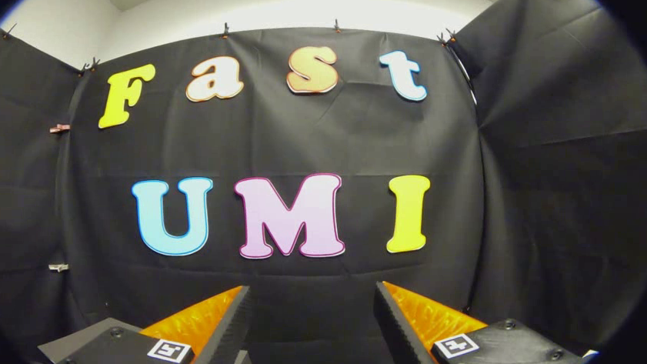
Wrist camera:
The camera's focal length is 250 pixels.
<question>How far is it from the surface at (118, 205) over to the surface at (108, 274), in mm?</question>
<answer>366</answer>
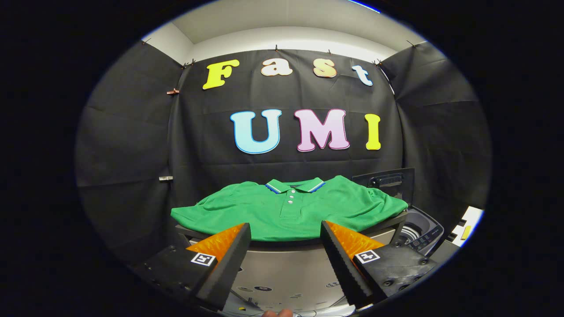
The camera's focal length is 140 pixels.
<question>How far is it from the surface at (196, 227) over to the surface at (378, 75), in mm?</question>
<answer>1717</answer>
